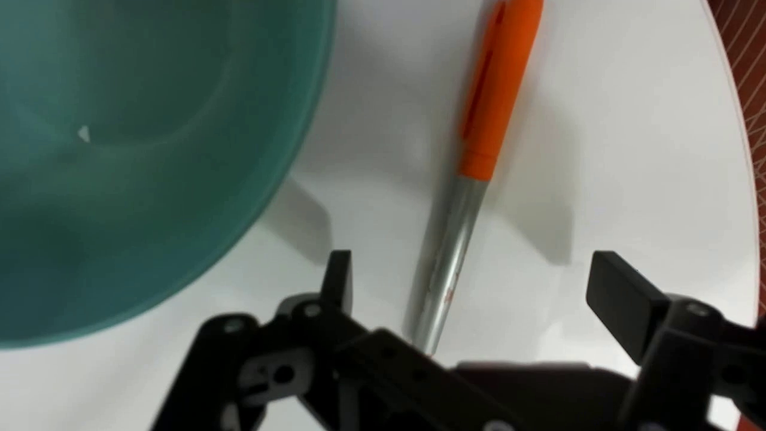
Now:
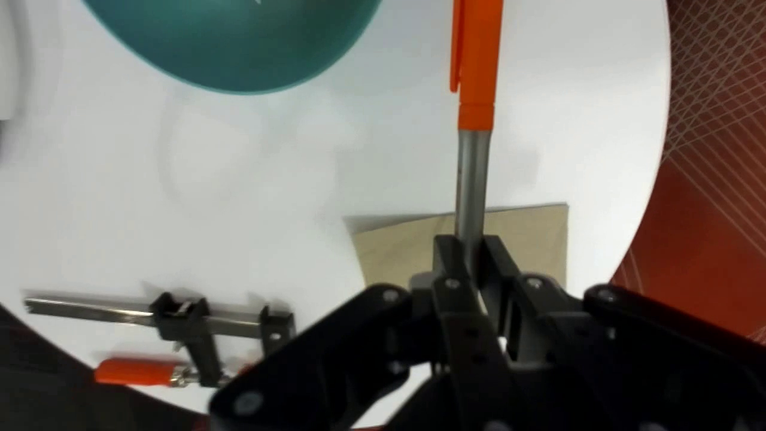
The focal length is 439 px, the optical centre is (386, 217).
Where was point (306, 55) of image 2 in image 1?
[131, 259]
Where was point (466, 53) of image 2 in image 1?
moved
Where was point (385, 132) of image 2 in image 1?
hidden
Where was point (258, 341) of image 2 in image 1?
out of view
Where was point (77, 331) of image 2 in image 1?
out of view
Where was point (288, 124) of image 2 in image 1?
[135, 334]
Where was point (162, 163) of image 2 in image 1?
out of view
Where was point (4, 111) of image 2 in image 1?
out of view
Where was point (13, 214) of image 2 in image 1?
out of view
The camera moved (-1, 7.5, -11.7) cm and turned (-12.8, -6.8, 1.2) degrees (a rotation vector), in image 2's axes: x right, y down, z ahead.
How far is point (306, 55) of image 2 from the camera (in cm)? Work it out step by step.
Match in image 1: (131, 259)
Lens distortion: small
With the camera's turn undone = (131, 259) rotated by (12.8, 6.8, -1.2) degrees = (196, 165)
Parallax in x = 196 − 306 = -110 px
Pixels from centre = 196 − 386 = -190 px
Depth = (focal length × move right − pixels from centre × move ahead) ÷ parallax = (439 × (-1) − (-190) × (-11.7)) ÷ (-110) = (-439 − 2223) ÷ (-110) = -2662 ÷ (-110) = 24.2 cm
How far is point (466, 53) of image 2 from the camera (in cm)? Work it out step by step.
Match in image 1: it moved, so can't triangulate
Depth by eye ≈ 14.8 cm
